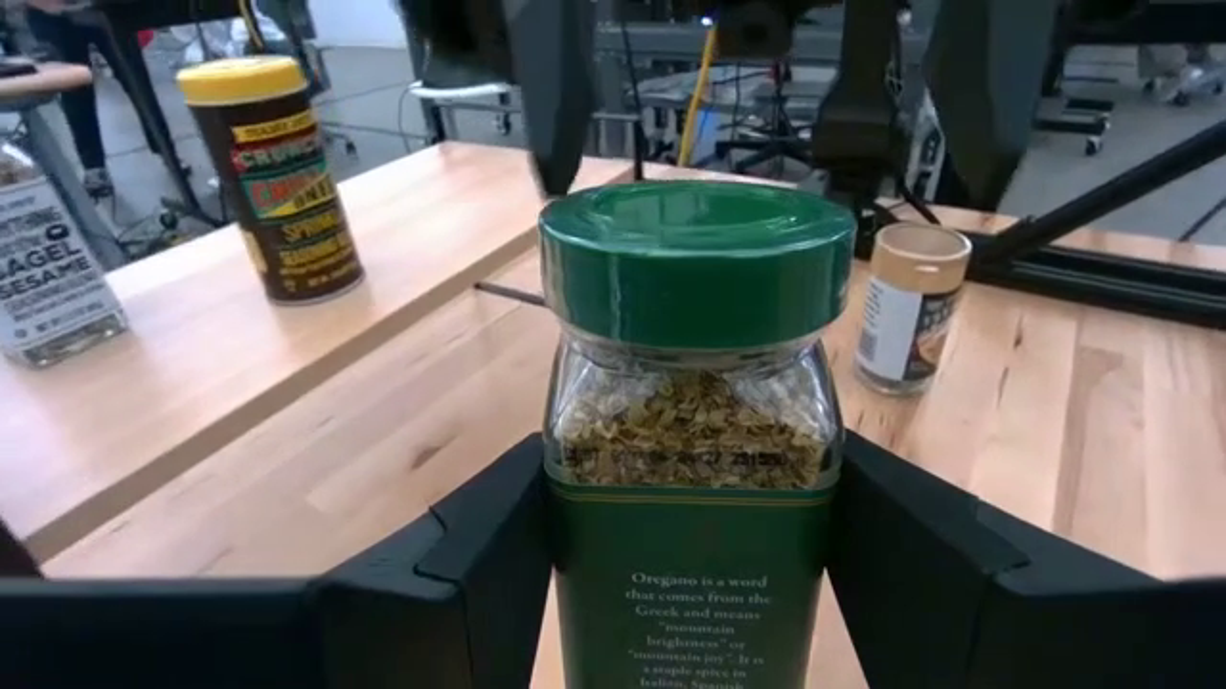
On a slide of this picture viewed from its reverse side, which way from the tan lid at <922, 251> is the yellow-lidded spice jar at <244, 92>, right or left?
(A) right (B) left
A
If a gradient fades the image to black at its top edge, which of the yellow-lidded spice jar at <244, 92> or the tan lid would be dimmed more?
(A) the tan lid (B) the yellow-lidded spice jar
B
To line the yellow-lidded spice jar at <244, 92> up vertically with the green-lidded spice jar at <696, 268> in the picture, must the yellow-lidded spice jar at <244, 92> slide to the left?
(A) yes (B) no
B
Drawing a vertical divider line midway between the tan lid and the green-lidded spice jar at <696, 268>, which side of it is the tan lid on, left or right?
(A) left (B) right
B
